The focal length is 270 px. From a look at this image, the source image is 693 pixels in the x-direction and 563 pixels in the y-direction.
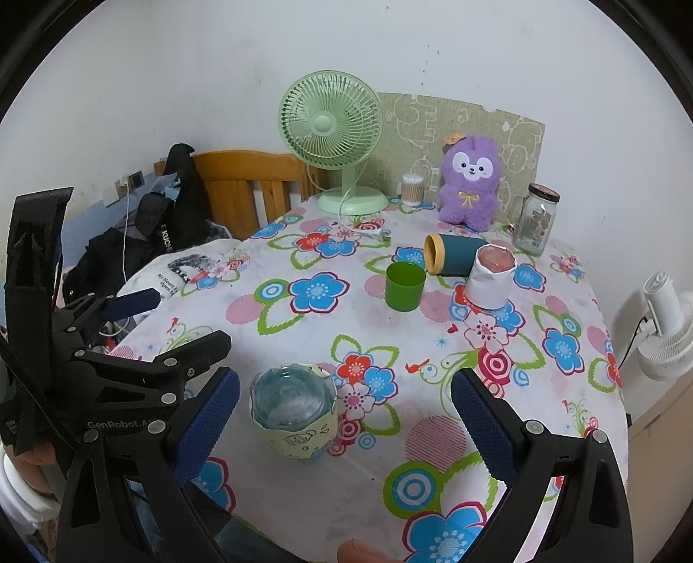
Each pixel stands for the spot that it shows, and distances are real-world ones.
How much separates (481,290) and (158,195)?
3.688ft

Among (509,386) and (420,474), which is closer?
(420,474)

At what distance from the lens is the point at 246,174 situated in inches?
31.58

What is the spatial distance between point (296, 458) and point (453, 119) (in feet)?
2.278

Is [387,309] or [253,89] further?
[253,89]

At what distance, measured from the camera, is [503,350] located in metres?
0.286

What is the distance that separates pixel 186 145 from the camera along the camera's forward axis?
0.792 m

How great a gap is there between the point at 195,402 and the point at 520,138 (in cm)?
70.7

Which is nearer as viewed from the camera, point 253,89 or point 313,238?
point 313,238

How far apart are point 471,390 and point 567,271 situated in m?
0.543

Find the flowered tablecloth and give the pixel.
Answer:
(433,433)

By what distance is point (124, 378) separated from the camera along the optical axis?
98 millimetres

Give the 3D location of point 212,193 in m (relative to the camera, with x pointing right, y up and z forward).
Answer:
(-0.530, 0.410, 0.922)

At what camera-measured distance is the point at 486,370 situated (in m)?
0.267

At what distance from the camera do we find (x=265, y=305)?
14.27 inches

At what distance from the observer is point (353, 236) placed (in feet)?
1.669

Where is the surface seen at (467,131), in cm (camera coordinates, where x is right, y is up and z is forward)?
(28.8, 38.6, 49.3)

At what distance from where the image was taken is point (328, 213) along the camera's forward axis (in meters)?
0.595
